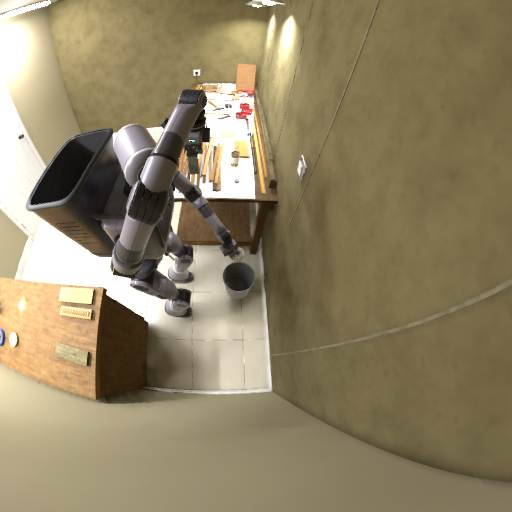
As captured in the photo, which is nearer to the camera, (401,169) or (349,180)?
(401,169)

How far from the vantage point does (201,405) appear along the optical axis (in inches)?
38.14

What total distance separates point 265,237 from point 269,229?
0.549ft

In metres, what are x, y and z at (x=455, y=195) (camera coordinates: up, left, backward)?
(0.088, -0.292, -0.219)

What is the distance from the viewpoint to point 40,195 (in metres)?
0.466

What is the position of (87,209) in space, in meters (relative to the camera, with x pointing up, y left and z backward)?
(0.141, 0.512, -0.522)

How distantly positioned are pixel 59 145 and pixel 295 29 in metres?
3.218

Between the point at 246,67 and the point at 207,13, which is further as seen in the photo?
the point at 246,67

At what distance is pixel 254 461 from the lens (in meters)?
0.352

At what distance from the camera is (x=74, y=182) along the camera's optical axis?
0.643m

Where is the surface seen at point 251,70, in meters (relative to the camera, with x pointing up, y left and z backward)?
(2.264, 0.055, -2.016)

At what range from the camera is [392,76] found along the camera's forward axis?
0.285 m

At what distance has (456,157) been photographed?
0.667 feet

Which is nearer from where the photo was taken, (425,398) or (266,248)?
(425,398)

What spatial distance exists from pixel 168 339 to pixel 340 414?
1.443m

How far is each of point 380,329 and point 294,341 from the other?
25.02 inches

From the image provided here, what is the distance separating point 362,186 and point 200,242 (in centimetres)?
149.5

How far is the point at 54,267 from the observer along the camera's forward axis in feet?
5.384

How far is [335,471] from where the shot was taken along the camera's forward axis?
260mm

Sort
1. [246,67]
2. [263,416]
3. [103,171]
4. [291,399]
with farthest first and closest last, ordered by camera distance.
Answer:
[246,67] → [291,399] → [263,416] → [103,171]

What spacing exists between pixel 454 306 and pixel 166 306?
1.641 meters

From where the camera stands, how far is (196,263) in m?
1.899

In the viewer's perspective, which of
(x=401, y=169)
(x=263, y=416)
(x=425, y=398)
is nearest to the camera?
(x=425, y=398)
